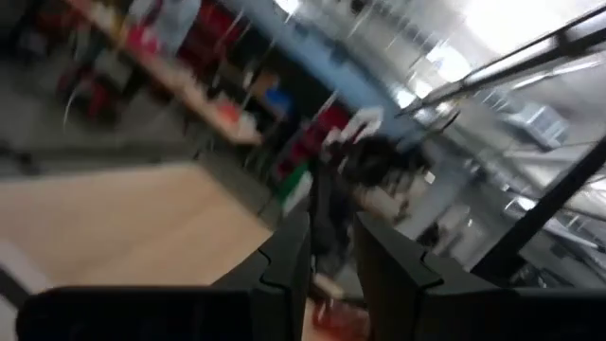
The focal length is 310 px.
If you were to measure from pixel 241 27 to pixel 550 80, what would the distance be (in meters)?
3.614

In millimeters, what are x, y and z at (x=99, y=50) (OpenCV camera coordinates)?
(-1865, -1118, 2757)

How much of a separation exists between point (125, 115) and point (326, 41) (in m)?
2.673

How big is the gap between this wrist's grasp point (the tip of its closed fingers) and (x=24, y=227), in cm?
24.9

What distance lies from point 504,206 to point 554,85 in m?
2.122

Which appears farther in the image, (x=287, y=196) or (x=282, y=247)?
(x=287, y=196)

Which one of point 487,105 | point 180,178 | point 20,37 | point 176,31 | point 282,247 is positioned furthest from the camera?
point 487,105

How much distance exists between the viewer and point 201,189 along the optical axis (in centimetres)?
47.9

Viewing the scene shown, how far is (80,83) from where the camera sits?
2777 millimetres

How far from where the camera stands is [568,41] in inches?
64.38

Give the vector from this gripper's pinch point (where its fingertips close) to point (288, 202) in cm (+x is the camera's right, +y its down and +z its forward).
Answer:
(-20.3, 31.2, 345.0)

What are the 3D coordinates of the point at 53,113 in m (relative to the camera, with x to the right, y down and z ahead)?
(-1.988, -0.478, 2.396)

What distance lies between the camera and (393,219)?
2.675 m

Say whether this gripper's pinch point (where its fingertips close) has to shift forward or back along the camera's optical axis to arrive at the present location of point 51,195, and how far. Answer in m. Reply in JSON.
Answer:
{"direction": "forward", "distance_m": 0.156}

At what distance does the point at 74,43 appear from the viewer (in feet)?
8.934

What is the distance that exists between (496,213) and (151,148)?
473.3cm

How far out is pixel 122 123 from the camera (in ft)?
10.024

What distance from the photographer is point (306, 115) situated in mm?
4245

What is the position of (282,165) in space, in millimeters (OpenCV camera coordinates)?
(-310, -115, 4262)

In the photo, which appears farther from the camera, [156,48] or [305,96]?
[305,96]

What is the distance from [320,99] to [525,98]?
2.404m

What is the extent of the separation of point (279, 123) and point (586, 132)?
11.223ft

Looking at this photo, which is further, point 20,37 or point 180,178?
point 20,37

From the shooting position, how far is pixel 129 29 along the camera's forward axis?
236.6cm

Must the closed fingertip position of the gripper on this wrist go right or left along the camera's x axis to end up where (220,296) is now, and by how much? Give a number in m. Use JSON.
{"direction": "left", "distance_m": 0.020}

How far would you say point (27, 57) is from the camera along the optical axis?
8.517 ft

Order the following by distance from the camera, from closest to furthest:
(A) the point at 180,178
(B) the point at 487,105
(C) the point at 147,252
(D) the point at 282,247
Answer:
(D) the point at 282,247 → (C) the point at 147,252 → (A) the point at 180,178 → (B) the point at 487,105
